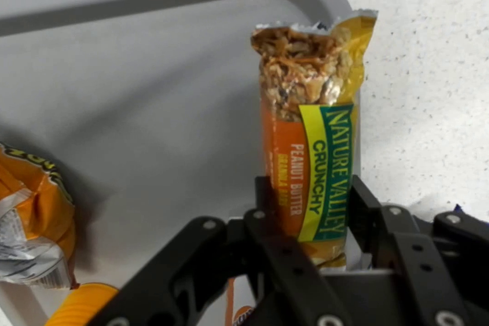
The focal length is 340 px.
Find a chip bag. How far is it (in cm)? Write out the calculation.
Pixel: (12, 207)
Endpoints: (13, 147), (13, 282)
Apparent size = 282 - 147 = 135 px
Real size ≈ 8.7 cm
Depth = focal length × real size / apparent size = 340 × 8.7 / 135 = 21.9 cm
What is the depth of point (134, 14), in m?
0.200
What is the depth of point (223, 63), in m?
0.212
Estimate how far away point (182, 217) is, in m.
0.265
